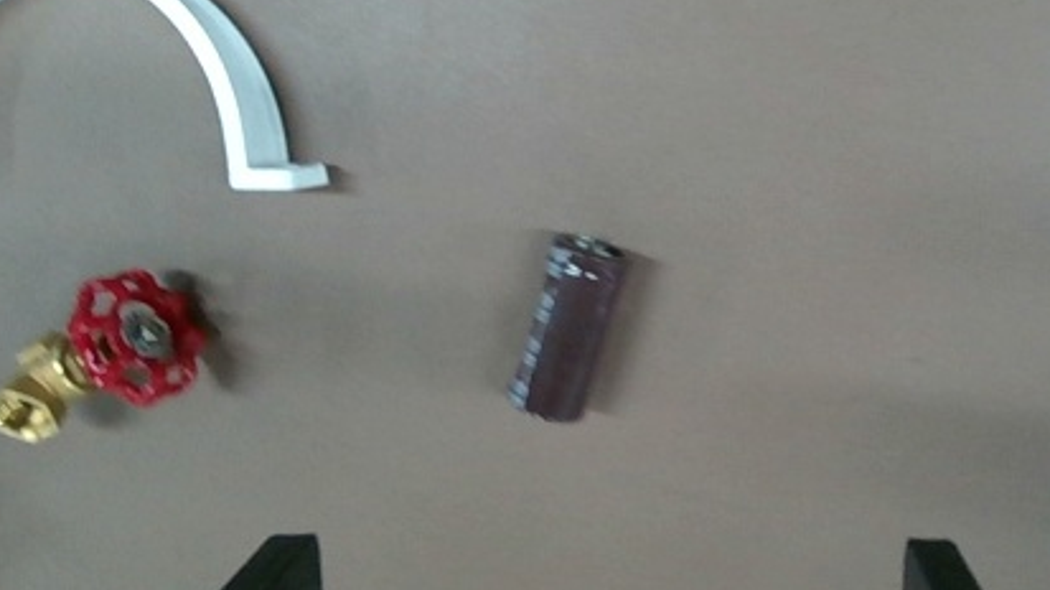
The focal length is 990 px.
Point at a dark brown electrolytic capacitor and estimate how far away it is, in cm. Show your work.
Position in the image: (578, 298)
Edge pixels: (534, 317), (602, 337)
Size in pixels = sqrt((602 - 534)**2 + (337 - 317)**2) = 71 px
Actual size ~ 2.4 cm
Depth = focal length * actual size / size in pixels = 990 * 2.4 / 71 = 33.5 cm
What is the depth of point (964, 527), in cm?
35.6
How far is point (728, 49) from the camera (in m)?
0.348
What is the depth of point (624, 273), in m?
0.345
